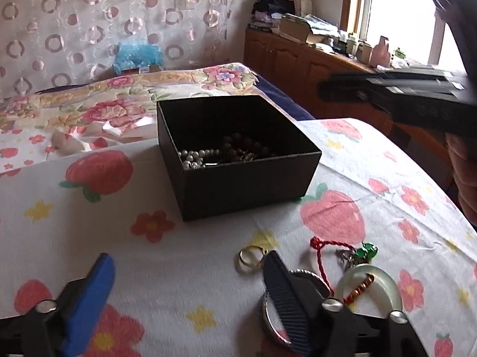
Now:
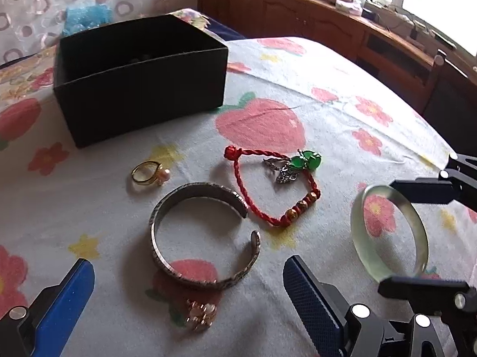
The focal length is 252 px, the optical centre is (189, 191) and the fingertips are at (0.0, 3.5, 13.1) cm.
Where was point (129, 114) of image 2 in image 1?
[237, 200]
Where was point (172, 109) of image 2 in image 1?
[269, 199]
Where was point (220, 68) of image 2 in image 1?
[312, 169]
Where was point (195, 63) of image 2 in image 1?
[297, 164]
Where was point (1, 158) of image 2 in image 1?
[95, 212]
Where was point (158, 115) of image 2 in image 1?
[257, 202]
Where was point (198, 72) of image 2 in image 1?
[297, 172]
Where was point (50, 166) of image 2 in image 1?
[158, 234]
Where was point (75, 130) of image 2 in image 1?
[186, 207]
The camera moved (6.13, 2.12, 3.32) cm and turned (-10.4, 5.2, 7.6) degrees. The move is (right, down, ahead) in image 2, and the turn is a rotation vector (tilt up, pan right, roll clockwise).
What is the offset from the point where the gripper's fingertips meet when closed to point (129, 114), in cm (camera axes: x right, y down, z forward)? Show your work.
Match in image 1: (237, 200)
Lens distortion: small
Corrected for the turn = (237, 200) rotated by (10.4, -5.2, -7.6) degrees = (212, 149)
Parallax in x = 212 − 129 = 83 px
Pixels from centre = 212 − 189 = 23 px
Depth = (focal length × move right − pixels from centre × move ahead) ÷ parallax = (252 × 6.13 − 23 × 3.32) ÷ 83 = (1544.76 − 76.36) ÷ 83 = 1468.4 ÷ 83 = 17.7 cm
Right of the camera ≈ -4.4 cm
Down from the camera ≈ -5.7 cm
From the fingertips = (right, down, depth) − fingertips = (-4.4, -5.7, 17.7) − (0.0, 3.5, 13.1) = (-4.4, -9.2, 4.6) cm
Would closing now pinch that exact spot? no
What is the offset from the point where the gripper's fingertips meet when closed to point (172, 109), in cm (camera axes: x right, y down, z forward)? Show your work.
Match in image 1: (269, 199)
Lens distortion: small
Corrected for the turn = (269, 199) rotated by (10.4, -5.2, -7.6) degrees = (243, 144)
Parallax in x = 243 − 172 = 71 px
Pixels from centre = 243 − 189 = 54 px
Depth = (focal length × move right − pixels from centre × move ahead) ÷ parallax = (252 × 6.13 − 54 × 3.32) ÷ 71 = (1544.76 − 179.28) ÷ 71 = 1365.48 ÷ 71 = 19.2 cm
Right of the camera ≈ -1.3 cm
Down from the camera ≈ -6.5 cm
From the fingertips = (right, down, depth) − fingertips = (-1.3, -6.5, 19.2) − (0.0, 3.5, 13.1) = (-1.3, -10.0, 6.1) cm
Would closing now pinch that exact spot? no
